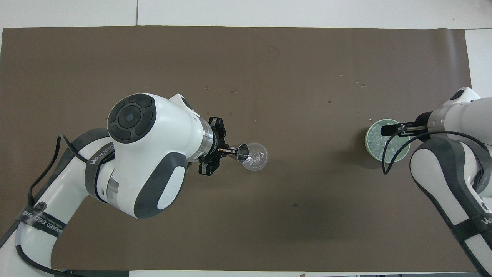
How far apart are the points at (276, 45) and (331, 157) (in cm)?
41.3
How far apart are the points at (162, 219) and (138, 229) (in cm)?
7.6
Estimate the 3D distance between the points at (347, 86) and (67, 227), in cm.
100.4
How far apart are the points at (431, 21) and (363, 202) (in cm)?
66.1
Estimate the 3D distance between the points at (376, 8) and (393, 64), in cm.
20.8
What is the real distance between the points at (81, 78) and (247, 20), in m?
0.59
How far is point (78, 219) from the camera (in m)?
0.82
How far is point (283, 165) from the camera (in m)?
0.85
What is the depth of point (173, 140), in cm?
35.7
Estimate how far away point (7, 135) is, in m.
0.86
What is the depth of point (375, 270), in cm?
81.3
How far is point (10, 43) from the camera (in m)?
0.90
